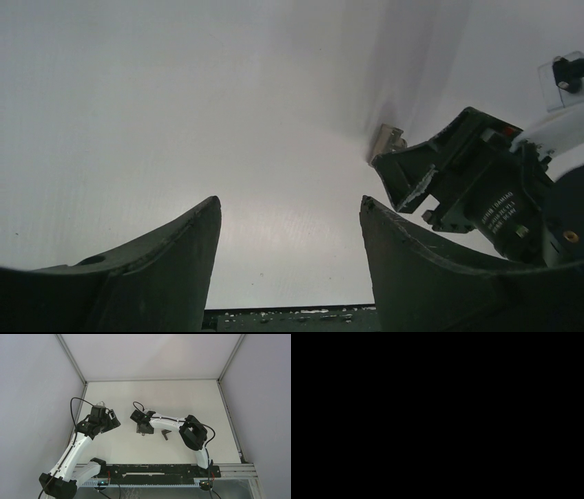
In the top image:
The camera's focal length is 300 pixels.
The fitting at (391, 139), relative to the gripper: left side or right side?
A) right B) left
A) right
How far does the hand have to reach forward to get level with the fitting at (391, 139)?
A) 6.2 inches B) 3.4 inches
A) 6.2 inches
